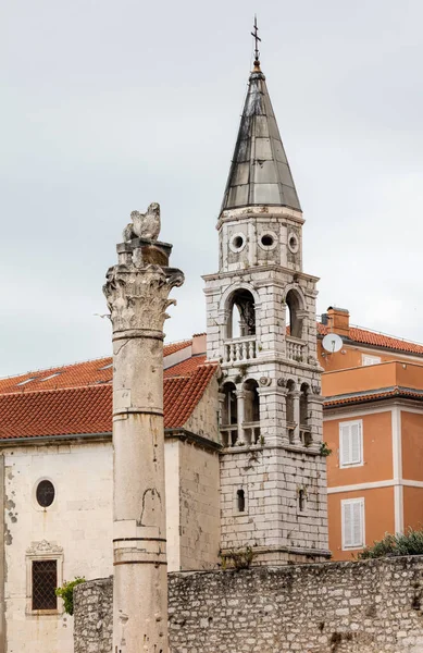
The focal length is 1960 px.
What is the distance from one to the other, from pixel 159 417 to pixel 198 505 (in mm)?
17193

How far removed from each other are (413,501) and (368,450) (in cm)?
202

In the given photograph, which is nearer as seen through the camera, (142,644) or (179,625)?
(142,644)

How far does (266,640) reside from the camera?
34.8m

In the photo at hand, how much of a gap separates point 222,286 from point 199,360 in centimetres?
603

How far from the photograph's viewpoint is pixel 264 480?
48656 mm

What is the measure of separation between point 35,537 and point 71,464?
1.95 m

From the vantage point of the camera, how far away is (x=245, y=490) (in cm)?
4875

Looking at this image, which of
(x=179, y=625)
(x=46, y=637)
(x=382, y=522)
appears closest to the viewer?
(x=179, y=625)

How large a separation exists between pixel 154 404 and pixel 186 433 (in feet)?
53.6

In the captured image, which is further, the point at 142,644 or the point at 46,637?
the point at 46,637

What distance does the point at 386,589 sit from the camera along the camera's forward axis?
33.3m

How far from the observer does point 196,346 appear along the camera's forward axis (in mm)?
58281

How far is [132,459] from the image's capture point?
29.9 metres

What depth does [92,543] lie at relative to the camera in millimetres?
46438

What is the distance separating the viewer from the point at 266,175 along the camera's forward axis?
50688 millimetres

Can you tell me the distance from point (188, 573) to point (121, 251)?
797cm

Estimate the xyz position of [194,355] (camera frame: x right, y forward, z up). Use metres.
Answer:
(-0.52, 58.03, -0.85)

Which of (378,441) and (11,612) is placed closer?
(11,612)

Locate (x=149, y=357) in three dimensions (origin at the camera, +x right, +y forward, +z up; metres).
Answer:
(-0.96, 30.30, -0.48)

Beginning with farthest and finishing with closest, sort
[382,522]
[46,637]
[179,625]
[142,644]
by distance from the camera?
1. [382,522]
2. [46,637]
3. [179,625]
4. [142,644]

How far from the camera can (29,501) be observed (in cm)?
4750

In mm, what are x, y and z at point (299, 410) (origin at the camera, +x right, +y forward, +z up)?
(2261, 50250, -2163)
